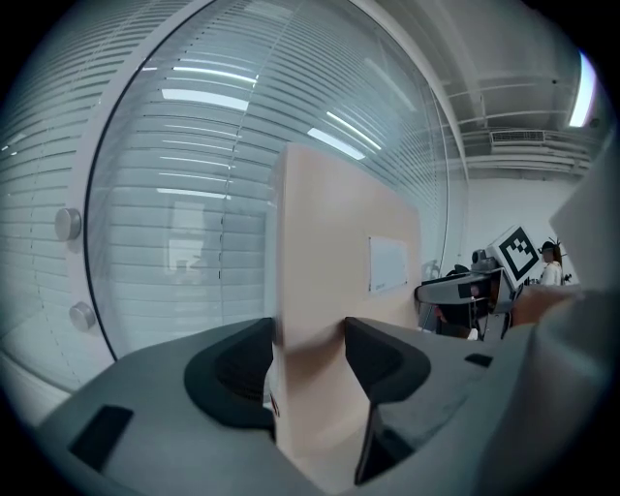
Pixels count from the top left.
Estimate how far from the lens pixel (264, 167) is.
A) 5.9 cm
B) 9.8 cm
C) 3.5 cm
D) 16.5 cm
D
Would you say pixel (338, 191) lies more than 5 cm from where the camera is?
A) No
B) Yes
B
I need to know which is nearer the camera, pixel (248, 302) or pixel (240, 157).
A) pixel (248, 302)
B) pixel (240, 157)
B
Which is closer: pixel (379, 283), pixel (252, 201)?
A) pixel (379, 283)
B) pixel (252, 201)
A
